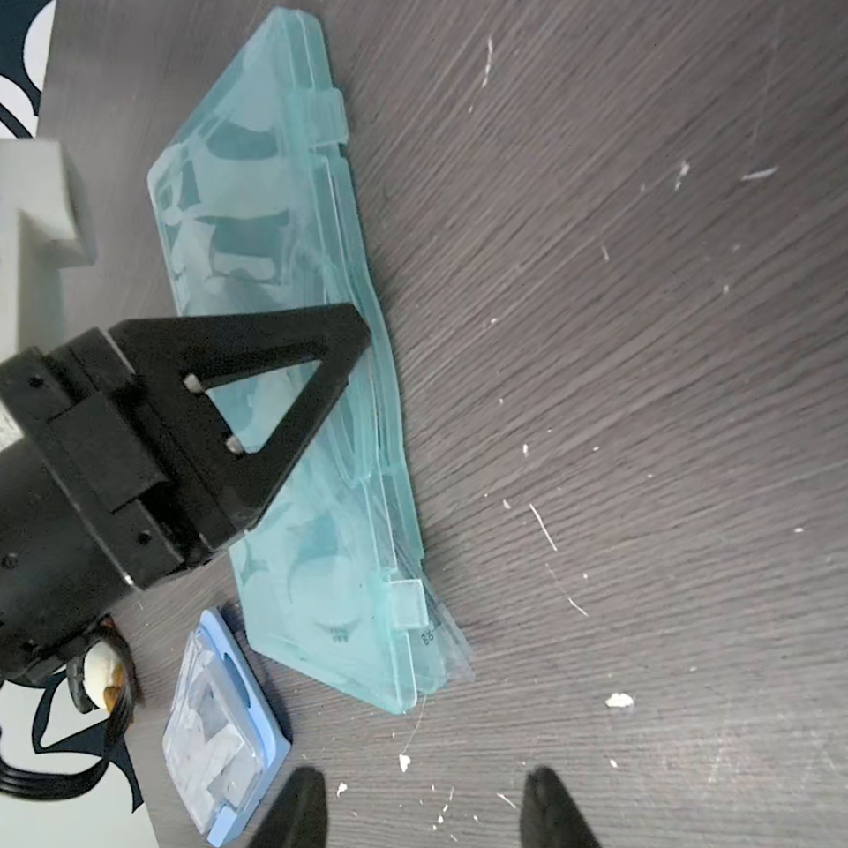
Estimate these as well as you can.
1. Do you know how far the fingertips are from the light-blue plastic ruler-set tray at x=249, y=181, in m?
0.252 metres
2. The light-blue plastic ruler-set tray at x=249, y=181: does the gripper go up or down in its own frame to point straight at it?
up
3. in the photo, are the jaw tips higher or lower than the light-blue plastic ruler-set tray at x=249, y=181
lower
